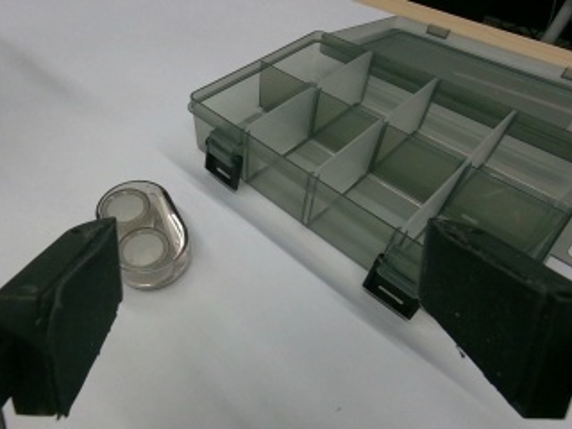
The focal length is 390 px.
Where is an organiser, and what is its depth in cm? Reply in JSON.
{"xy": [386, 131], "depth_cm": 22.3}
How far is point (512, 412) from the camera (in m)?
0.158
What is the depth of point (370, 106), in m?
0.299
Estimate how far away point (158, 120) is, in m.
0.288
